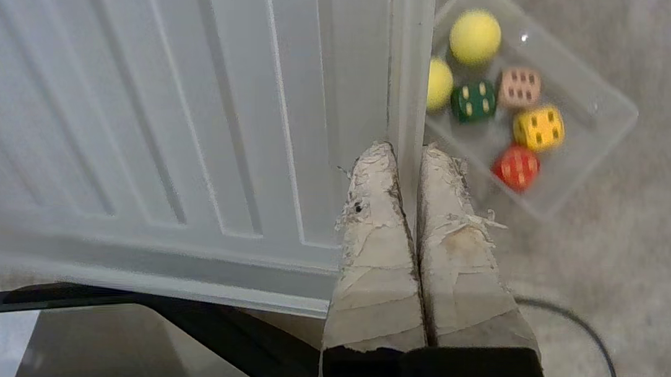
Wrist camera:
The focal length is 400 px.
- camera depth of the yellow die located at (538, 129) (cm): 50
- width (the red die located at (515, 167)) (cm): 6
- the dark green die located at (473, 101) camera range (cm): 50
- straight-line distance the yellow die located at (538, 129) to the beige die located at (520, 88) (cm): 6
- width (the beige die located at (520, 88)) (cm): 5
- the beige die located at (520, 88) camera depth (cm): 50
